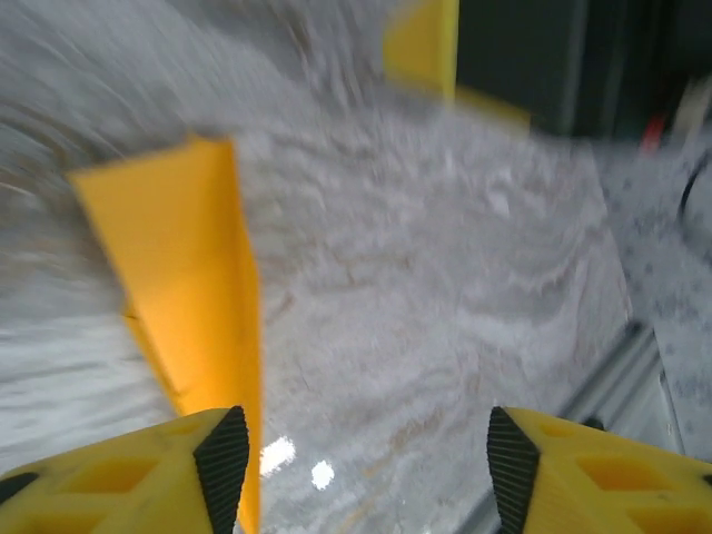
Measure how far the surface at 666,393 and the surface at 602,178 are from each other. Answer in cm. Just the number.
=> 30.8
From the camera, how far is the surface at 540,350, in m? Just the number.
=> 0.405
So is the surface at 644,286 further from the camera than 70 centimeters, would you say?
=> No
